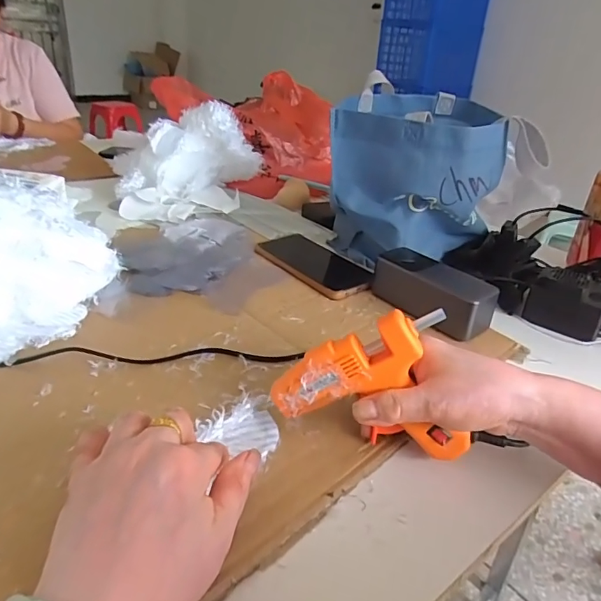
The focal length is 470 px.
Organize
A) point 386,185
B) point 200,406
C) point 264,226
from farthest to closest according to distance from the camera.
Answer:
1. point 264,226
2. point 386,185
3. point 200,406

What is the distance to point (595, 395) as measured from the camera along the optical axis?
0.311 meters

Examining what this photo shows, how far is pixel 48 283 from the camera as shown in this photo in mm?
453

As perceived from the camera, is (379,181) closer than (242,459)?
No

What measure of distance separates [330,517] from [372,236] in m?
0.383

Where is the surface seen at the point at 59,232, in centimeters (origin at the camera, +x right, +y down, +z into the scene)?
(-23.1, -6.7, 45.9)

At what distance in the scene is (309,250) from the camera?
0.653m

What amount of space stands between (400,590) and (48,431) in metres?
0.256

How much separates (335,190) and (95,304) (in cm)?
30.9

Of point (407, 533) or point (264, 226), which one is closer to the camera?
point (407, 533)

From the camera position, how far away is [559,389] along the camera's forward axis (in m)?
0.311

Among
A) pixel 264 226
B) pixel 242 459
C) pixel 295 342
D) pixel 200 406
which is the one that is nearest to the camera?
pixel 242 459

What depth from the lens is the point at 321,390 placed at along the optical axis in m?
0.336

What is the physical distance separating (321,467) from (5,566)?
0.613 ft

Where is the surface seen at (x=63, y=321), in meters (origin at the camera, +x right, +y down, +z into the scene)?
(-0.224, 0.019, 0.459)

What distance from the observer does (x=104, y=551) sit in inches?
8.64

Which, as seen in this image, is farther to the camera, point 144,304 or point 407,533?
point 144,304

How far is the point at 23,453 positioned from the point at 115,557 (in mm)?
154

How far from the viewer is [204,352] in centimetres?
43.5

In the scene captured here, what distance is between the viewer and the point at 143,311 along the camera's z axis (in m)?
0.496

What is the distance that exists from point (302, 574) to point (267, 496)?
0.050m

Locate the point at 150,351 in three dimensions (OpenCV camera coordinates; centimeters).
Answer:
(-13.5, 4.5, 43.5)

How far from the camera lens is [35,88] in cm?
130.5
